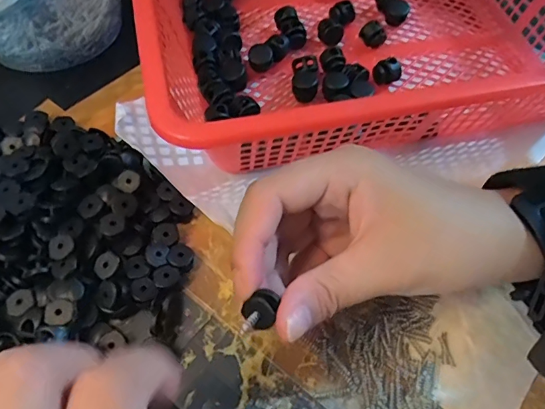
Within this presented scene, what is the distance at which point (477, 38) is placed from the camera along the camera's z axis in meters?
0.348

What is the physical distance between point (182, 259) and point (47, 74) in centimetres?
18.3

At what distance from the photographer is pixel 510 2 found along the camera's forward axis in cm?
35.5

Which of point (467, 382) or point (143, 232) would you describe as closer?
point (467, 382)

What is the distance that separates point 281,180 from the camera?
0.184 meters

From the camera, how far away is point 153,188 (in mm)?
259

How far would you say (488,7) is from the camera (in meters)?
0.366

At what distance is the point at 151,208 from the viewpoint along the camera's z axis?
10.07 inches

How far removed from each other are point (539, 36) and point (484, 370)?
24.8cm

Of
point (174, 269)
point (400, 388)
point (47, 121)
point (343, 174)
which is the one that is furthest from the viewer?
point (47, 121)

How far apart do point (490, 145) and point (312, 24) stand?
6.31 inches

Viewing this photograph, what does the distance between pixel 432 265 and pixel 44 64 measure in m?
0.282

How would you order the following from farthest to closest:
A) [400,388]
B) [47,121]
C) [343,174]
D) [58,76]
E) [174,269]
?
1. [58,76]
2. [47,121]
3. [174,269]
4. [400,388]
5. [343,174]

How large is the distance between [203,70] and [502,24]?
0.772 feet

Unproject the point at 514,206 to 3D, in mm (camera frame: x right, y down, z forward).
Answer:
(104, 1, 196)

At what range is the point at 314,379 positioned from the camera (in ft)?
0.719

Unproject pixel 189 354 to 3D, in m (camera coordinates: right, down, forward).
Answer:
(-0.040, 0.073, 0.223)

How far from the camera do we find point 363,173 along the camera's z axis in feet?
0.615

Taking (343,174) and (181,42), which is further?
(181,42)

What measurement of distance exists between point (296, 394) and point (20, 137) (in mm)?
216

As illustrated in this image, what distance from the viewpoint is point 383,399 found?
0.697ft

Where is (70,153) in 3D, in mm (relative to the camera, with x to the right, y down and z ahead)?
(-114, -29, 258)

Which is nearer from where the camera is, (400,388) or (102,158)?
(400,388)
